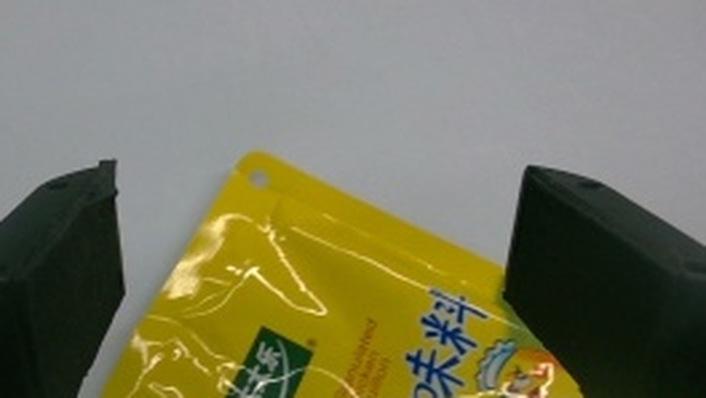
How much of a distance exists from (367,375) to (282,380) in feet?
0.089

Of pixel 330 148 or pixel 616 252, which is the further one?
pixel 330 148

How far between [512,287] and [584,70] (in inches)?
8.60

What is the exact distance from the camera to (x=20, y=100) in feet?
0.730

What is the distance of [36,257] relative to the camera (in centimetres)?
7.3

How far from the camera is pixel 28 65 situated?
233mm

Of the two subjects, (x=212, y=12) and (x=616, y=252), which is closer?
(x=616, y=252)

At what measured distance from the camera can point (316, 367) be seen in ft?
0.591

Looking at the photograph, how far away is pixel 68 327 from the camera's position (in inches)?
3.18

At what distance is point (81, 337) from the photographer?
0.282ft

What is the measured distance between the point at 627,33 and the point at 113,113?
0.871 feet

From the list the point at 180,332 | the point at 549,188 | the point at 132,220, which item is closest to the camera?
the point at 549,188

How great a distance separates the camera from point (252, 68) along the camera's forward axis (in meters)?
0.259

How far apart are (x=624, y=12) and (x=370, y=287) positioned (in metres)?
0.240

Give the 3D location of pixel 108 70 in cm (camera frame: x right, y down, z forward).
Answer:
(-10.5, -5.5, 24.1)

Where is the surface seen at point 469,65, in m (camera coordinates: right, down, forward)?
(0.054, -0.063, 0.290)

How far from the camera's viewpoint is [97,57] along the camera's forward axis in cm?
24.4
